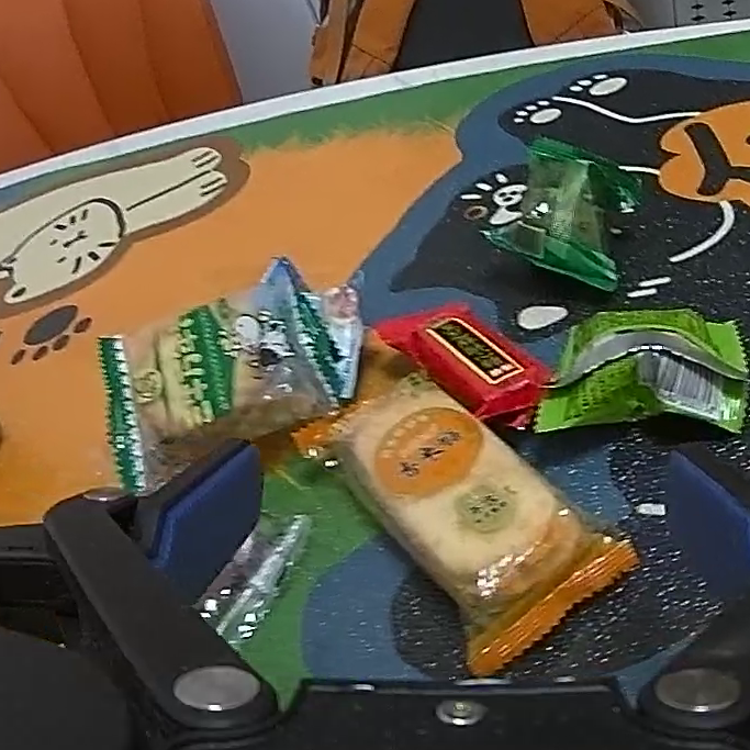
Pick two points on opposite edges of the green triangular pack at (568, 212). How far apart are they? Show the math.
Physical size ≈ 4.6 cm
Opposite edges: (546, 270), (591, 153)
Size in pixels = √((591 − 546)² + (270 − 153)²) = 125 px
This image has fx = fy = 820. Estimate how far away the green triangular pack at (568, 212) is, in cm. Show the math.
Depth = focal length × physical size ÷ size in pixels = 820 × 4.6 ÷ 125 = 30.2 cm
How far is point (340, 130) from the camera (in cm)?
48.4
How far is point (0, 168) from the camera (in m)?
1.103
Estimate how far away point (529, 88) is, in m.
0.448
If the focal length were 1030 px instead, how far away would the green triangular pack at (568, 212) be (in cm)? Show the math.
Depth = focal length × physical size ÷ size in pixels = 1030 × 4.6 ÷ 125 = 37.9 cm
